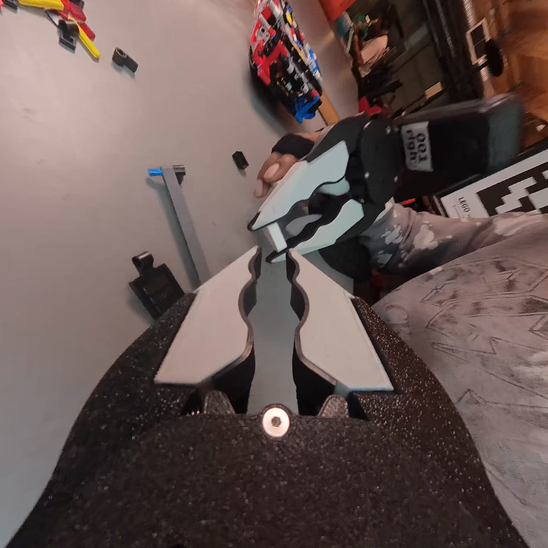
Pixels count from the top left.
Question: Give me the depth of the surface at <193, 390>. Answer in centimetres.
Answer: Around 6.2 cm

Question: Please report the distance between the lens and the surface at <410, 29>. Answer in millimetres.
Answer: Around 4215 mm

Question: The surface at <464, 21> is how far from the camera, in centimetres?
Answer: Around 399.0 cm

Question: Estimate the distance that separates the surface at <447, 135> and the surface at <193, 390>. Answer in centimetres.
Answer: Around 22.1 cm

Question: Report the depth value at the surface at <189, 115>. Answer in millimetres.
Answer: Around 214 mm

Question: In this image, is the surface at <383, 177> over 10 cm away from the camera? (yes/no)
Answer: Yes

